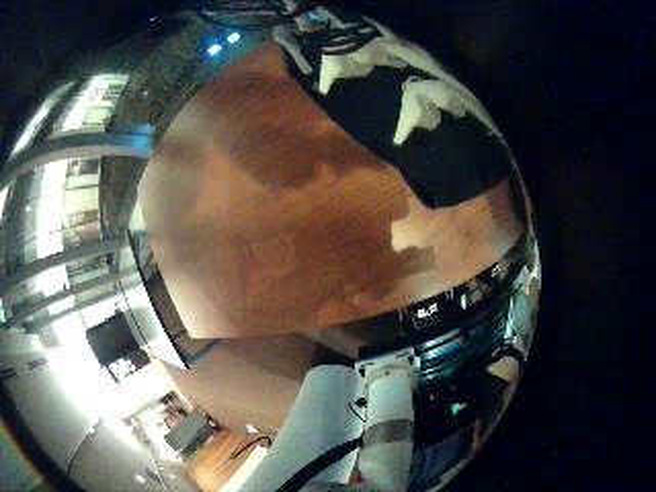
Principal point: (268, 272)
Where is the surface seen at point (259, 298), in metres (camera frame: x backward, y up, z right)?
(-0.275, -0.046, -0.014)

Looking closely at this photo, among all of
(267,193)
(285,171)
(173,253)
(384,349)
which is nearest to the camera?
(285,171)

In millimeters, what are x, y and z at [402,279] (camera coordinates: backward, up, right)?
(-157, -9, 176)

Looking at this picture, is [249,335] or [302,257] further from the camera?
[249,335]

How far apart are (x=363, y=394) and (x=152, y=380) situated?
733.5 centimetres

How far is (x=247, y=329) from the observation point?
314 mm

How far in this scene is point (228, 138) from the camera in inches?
8.49

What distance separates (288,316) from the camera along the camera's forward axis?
0.256m

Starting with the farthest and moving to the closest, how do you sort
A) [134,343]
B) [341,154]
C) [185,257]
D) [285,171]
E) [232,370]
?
[134,343] > [232,370] > [185,257] > [285,171] > [341,154]

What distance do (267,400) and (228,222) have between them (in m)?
2.316

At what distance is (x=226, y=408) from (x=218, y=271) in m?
3.811

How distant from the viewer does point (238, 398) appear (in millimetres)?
2064

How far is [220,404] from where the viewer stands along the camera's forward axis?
263.5cm

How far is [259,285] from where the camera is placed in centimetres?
26.8

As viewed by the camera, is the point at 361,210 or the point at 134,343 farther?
the point at 134,343

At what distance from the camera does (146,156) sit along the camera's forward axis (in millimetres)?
613

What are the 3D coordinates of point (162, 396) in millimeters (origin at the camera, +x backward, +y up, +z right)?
(-4457, -5225, -4371)

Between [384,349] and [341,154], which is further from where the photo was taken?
[384,349]

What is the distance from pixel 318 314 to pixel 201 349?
0.791 m

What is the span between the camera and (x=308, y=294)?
228 mm

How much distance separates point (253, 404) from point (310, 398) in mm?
1786

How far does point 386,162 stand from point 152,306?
0.907 meters

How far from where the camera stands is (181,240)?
34.7cm
